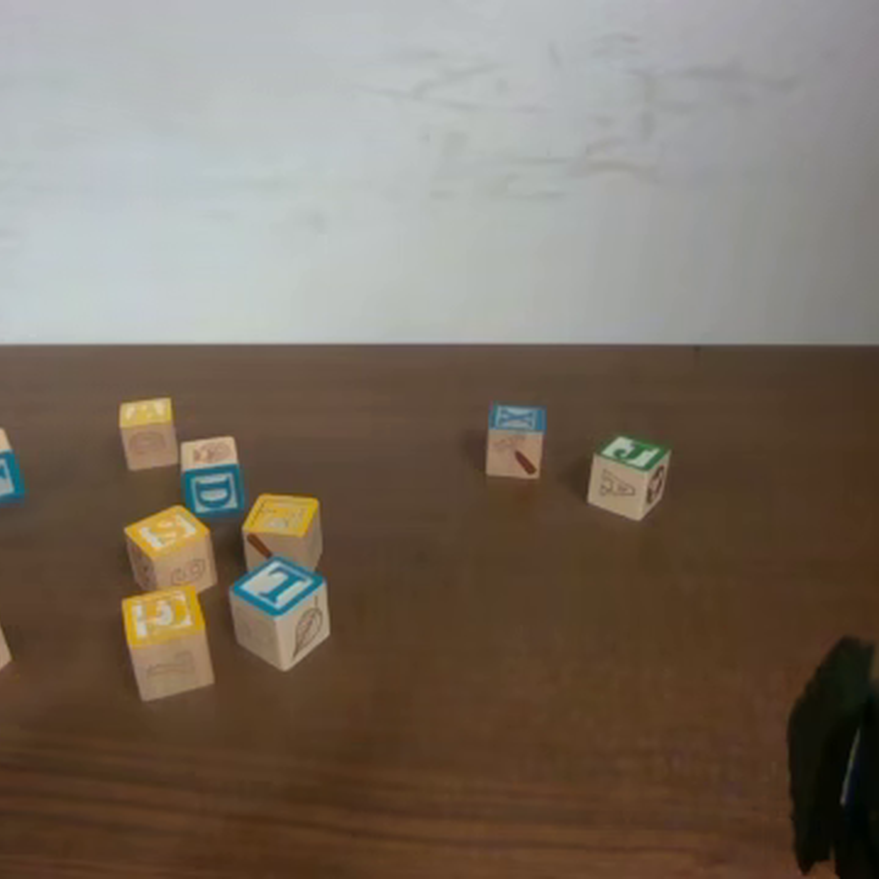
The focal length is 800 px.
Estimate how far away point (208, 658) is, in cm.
33.8
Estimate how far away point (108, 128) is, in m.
0.567
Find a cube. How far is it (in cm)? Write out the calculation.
Position in the image: (164, 621)
Opposite edges: (157, 591), (177, 692)
Span in the image = √((177 - 157)² + (692 - 591)²) = 103 px
True span ≈ 4.1 cm
Distance from the camera = focal length · true span / span in the image = 800 · 4.1 / 103 = 31.8 cm
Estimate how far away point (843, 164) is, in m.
0.537
